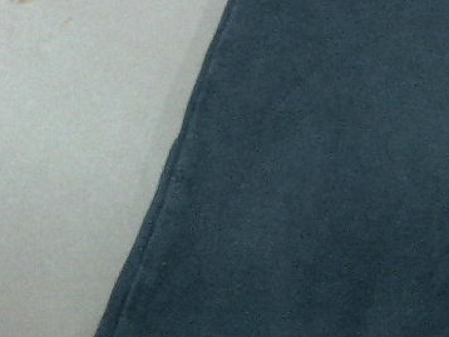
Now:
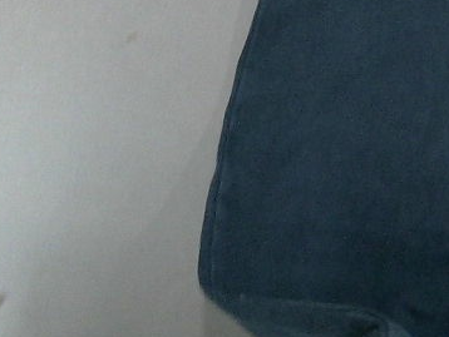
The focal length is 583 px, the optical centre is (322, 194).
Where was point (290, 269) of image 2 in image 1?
out of view
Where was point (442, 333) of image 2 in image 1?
out of view
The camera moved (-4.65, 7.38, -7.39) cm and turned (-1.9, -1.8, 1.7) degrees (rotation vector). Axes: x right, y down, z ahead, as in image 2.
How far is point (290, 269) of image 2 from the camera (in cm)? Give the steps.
Match in image 1: out of view, so can't triangulate
Depth by eye ~ 20.5 cm
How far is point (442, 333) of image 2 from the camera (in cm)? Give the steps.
Match in image 1: out of view, so can't triangulate
Depth by eye ~ 20.4 cm
